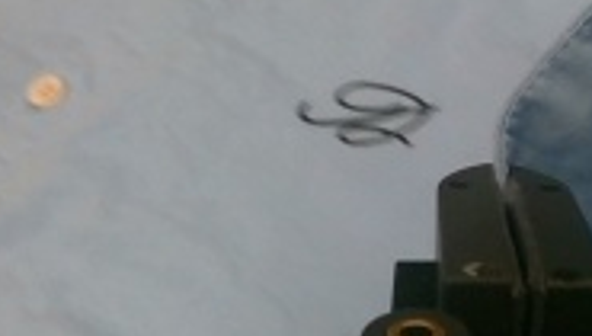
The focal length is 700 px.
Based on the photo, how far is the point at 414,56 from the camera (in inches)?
8.70

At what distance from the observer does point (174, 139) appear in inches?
8.83

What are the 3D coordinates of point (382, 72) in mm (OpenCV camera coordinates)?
(28, -30, 220)

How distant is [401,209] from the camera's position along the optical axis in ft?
0.616

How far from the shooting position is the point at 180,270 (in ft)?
0.642

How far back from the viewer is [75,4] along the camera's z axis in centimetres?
27.8

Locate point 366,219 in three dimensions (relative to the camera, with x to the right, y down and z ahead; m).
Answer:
(0.020, 0.014, 0.189)

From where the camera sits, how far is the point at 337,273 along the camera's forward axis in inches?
7.17

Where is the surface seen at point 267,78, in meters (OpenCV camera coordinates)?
(-0.008, -0.029, 0.230)

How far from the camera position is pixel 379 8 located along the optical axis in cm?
23.9

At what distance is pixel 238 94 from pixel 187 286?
0.066 meters

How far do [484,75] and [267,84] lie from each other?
0.069 meters

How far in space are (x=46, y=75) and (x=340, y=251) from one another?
0.131 metres

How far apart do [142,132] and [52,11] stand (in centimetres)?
8.2

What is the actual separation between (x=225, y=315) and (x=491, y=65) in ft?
0.353

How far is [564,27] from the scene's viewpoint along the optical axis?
214 millimetres

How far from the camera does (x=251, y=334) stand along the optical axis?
17.9 centimetres

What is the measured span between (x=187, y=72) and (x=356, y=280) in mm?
99
